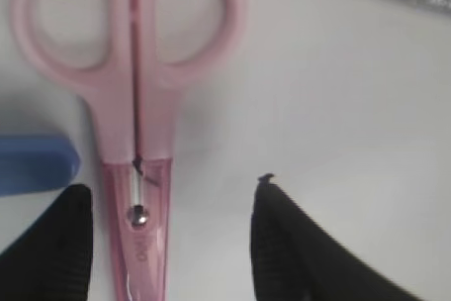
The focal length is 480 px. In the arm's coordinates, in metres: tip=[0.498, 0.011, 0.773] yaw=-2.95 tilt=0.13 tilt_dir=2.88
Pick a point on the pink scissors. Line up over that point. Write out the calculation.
Pink scissors: pixel (138, 98)
Spot straight below the gripper: (166, 187)
Offset right in the image ≈ -0.007 m
Offset up in the image ≈ 0.027 m
Image right, in the arm's axes = (cos(yaw), sin(yaw)) = (cos(-2.95), sin(-2.95)) = (-0.982, -0.190)
Image up, in the arm's axes = (-sin(yaw), cos(yaw)) = (0.190, -0.982)
Move = offset right × image right + offset up × image up = -0.007 × (-0.982, -0.190) + 0.027 × (0.190, -0.982) = (0.012, -0.025) m
Goal = tip + move = (0.498, 0.011) + (0.012, -0.025) = (0.510, -0.014) m
Distance to move = √(0.012² + (-0.025)²) = 0.028 m
Already lined up (within 0.02 m)? 0.028 ≥ 0.02, so no
